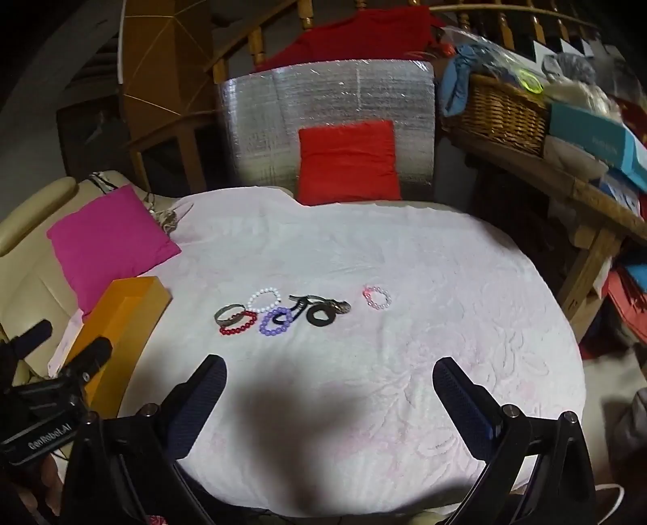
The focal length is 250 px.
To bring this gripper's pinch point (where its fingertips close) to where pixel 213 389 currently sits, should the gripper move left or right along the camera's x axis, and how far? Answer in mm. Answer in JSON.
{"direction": "left", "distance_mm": 50}

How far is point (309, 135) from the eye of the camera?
37.09 inches

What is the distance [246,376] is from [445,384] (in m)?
0.301

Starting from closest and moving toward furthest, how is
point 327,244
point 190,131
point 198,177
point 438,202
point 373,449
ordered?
1. point 373,449
2. point 327,244
3. point 190,131
4. point 198,177
5. point 438,202

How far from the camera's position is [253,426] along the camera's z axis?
10.53 inches

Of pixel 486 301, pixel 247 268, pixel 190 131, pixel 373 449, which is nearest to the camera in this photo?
pixel 373 449

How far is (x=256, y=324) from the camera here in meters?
0.404

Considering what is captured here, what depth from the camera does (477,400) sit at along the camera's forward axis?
7.0 cm

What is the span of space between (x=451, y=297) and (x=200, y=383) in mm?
427

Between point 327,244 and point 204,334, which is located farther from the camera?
point 327,244

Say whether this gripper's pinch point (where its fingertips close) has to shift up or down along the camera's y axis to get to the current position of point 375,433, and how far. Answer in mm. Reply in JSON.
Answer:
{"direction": "down", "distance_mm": 138}

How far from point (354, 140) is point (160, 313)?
3.046 ft

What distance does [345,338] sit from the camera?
0.363 meters

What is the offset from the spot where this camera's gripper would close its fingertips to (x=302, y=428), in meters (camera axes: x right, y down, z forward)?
(-0.031, 0.137, 0.135)

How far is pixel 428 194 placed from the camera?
1073mm

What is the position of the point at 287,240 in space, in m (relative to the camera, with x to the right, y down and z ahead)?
(-0.102, -0.112, 0.622)

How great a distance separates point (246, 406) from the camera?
291 millimetres

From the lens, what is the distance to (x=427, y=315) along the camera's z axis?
0.385m

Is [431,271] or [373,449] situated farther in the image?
[431,271]

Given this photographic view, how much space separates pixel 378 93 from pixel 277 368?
42.66 inches

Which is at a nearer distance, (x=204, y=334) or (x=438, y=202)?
(x=204, y=334)

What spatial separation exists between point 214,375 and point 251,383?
0.818 feet

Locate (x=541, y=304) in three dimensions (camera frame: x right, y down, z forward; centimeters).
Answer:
(43.5, 4.0, 36.7)

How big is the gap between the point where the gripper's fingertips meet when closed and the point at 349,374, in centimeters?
20.7

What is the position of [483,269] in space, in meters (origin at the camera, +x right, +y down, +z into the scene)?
(0.335, -0.033, 0.459)

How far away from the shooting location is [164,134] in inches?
31.30

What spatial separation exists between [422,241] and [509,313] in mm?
273
